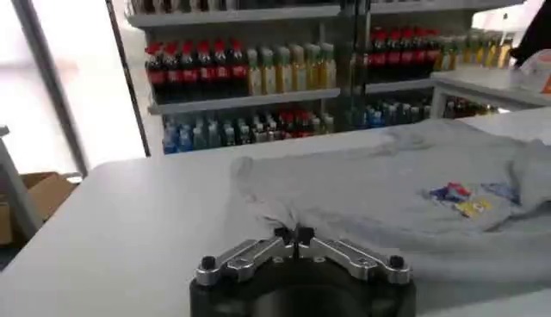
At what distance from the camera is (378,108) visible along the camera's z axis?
1528mm

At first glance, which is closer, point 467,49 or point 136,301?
point 136,301

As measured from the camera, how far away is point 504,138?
1.757 ft

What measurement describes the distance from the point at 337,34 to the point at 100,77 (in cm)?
138.8

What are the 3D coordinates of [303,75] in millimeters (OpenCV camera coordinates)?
(134, -384, 1303)

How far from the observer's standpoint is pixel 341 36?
1273 mm

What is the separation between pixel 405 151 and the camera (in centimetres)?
52.4

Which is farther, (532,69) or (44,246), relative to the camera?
(532,69)

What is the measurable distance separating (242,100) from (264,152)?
2.499 feet

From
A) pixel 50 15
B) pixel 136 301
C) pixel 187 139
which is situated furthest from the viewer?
pixel 50 15

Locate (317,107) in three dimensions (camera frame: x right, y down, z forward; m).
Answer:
(0.237, -0.286, 1.568)

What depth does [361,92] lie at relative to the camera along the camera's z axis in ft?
4.14

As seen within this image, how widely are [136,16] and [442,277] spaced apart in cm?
128.3

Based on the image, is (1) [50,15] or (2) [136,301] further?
(1) [50,15]

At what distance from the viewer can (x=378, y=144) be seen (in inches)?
22.25

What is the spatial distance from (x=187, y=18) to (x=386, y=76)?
0.96m

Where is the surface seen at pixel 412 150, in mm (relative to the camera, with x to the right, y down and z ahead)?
(255, -16, 522)

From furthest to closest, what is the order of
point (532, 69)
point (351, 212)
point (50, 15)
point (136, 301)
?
point (50, 15) > point (532, 69) > point (351, 212) > point (136, 301)

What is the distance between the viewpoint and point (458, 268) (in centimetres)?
26.5

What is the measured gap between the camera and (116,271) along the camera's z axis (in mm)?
305

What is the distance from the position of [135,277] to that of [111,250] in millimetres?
64

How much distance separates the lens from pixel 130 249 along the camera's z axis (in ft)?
1.10

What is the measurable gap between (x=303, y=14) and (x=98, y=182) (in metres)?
1.06
